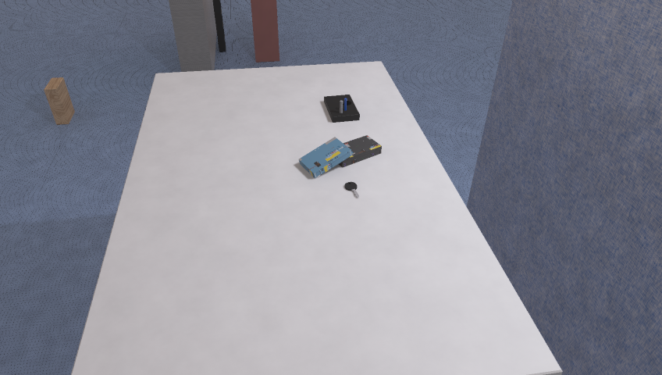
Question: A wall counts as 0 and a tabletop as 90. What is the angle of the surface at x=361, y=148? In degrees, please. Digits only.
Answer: 90

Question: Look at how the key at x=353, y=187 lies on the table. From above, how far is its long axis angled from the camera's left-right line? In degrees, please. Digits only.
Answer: 70

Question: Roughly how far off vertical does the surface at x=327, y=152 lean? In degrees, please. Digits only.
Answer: 75

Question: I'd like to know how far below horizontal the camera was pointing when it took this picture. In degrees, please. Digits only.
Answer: 37

